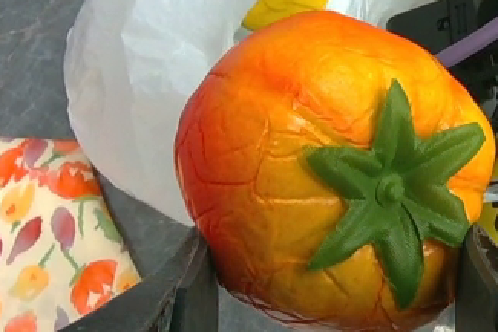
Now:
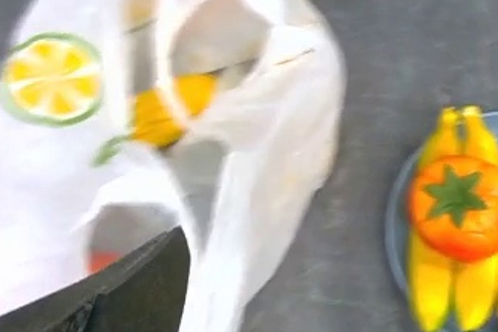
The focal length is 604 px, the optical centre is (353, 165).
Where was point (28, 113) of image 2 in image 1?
out of view
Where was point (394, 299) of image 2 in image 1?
hidden
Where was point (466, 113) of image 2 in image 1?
out of view
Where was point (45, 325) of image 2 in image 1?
on the gripper
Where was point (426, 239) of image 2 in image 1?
out of view
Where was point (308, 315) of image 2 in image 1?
hidden
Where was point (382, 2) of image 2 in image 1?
out of view
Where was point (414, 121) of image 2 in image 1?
out of view
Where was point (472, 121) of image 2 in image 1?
out of view
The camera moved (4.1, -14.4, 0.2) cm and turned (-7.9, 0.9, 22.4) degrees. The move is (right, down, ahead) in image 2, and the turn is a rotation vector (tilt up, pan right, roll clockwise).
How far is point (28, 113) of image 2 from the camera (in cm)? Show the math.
In image 1: out of view, so can't triangulate
Estimated depth ≈ 37.3 cm
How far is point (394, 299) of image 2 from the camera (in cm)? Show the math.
In image 1: hidden, so can't triangulate
Estimated depth ≈ 49.6 cm
